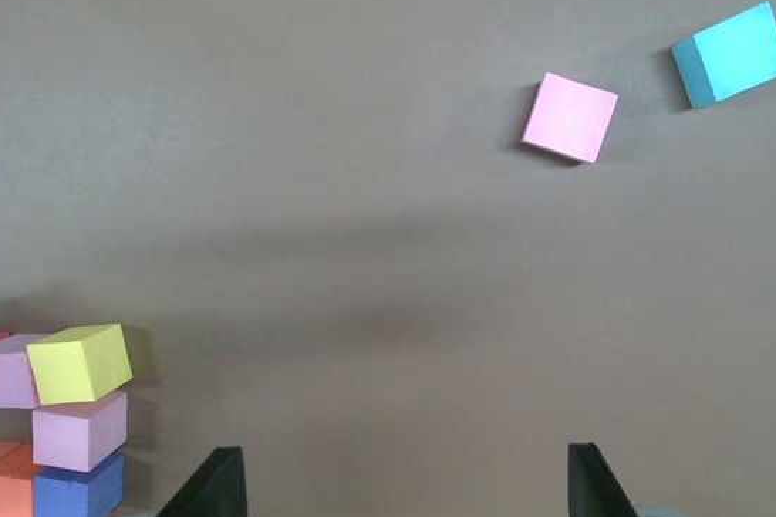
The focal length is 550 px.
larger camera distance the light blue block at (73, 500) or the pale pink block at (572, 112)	the light blue block
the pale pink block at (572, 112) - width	6.3 centimeters
